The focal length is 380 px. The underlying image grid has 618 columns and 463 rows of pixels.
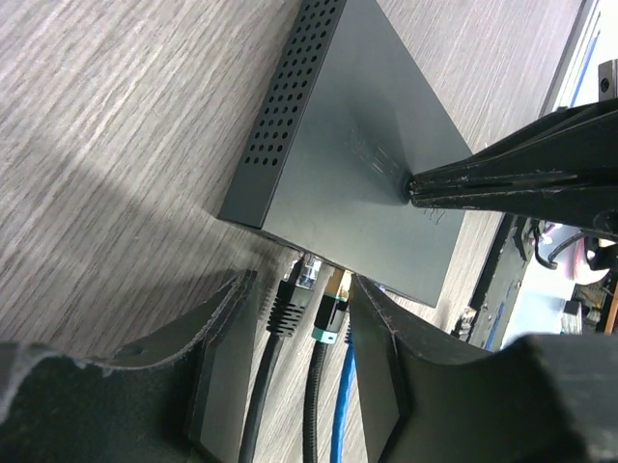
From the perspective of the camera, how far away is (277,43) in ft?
0.474

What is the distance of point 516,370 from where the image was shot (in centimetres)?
3.7

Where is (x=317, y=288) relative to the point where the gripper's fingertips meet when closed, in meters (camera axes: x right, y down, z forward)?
(0.007, 0.009, 0.039)

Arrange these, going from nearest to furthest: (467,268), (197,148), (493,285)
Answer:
1. (197,148)
2. (467,268)
3. (493,285)

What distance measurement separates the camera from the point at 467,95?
0.278m

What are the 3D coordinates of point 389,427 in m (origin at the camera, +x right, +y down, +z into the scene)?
(0.016, 0.039, 0.076)

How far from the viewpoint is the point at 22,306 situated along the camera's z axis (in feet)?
0.325

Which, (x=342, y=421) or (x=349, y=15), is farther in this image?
(x=342, y=421)

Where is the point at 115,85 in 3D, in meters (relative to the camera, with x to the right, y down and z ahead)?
(-0.055, -0.042, 0.106)

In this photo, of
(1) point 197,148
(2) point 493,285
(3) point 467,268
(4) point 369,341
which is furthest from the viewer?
(2) point 493,285

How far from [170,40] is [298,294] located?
10.1cm

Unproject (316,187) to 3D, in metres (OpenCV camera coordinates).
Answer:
(0.002, -0.017, 0.138)

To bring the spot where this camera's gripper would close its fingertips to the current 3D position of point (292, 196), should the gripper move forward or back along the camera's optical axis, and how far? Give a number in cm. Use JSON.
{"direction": "back", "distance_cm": 1.9}

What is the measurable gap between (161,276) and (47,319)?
0.034 m

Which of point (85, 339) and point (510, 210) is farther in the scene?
point (510, 210)

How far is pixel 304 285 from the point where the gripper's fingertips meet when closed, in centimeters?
0.8

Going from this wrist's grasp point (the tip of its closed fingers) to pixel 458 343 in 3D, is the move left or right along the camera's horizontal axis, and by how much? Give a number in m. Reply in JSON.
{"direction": "right", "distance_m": 0.034}

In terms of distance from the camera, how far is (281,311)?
0.509 ft

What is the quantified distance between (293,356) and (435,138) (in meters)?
0.133

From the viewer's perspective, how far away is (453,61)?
25.2 cm

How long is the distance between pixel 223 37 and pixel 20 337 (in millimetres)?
109

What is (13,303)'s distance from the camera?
0.319ft

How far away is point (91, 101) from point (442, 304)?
28.7 centimetres

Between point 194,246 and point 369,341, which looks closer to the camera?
point 369,341

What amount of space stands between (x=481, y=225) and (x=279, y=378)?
253 mm

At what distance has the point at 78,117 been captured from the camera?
101mm

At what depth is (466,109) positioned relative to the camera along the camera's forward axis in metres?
0.282
